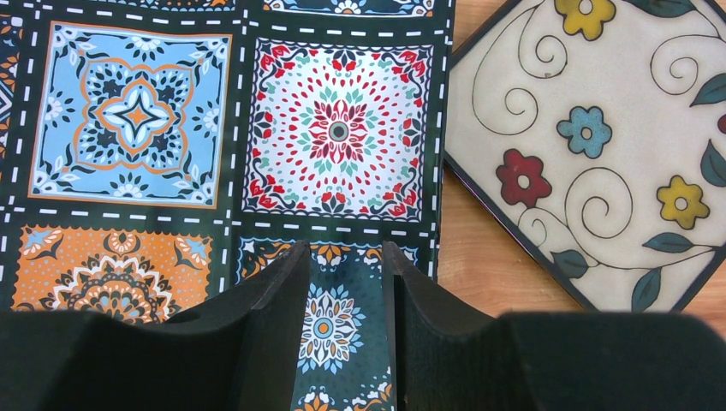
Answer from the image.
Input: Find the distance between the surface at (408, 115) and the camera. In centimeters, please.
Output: 20.8 cm.
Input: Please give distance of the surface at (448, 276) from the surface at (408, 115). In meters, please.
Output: 0.102 m.
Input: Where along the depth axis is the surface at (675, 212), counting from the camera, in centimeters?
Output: 23.9 cm.
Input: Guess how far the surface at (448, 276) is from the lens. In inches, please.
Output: 9.1 in.
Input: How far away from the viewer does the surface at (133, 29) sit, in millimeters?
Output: 214 mm.
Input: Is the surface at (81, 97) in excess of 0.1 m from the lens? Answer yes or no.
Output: Yes.
